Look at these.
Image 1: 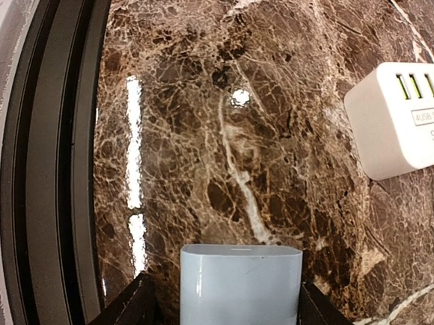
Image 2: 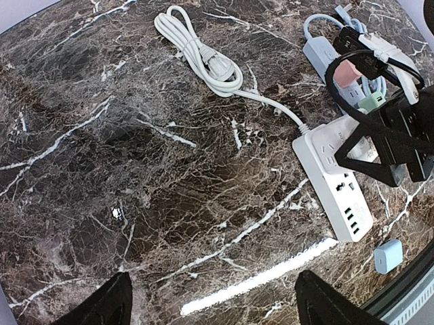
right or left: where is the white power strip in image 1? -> right
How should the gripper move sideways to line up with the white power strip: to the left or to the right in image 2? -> right
